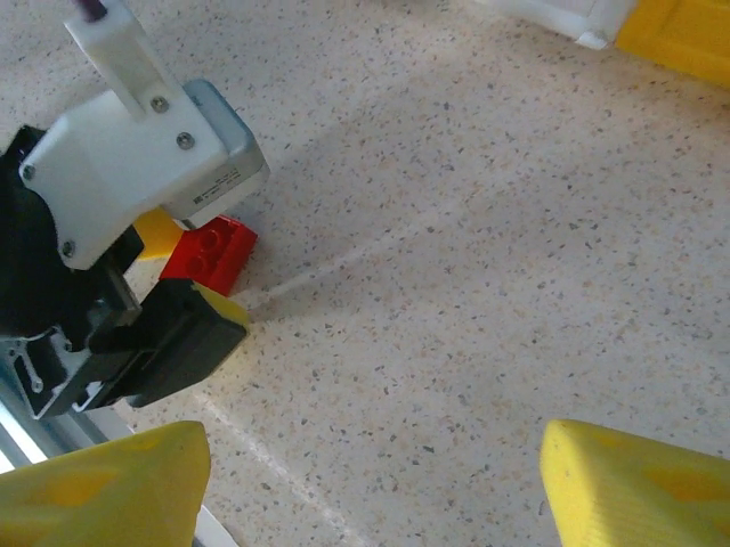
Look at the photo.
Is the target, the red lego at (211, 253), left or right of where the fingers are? left
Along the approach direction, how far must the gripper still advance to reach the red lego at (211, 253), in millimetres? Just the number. 153
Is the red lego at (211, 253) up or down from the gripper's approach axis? down
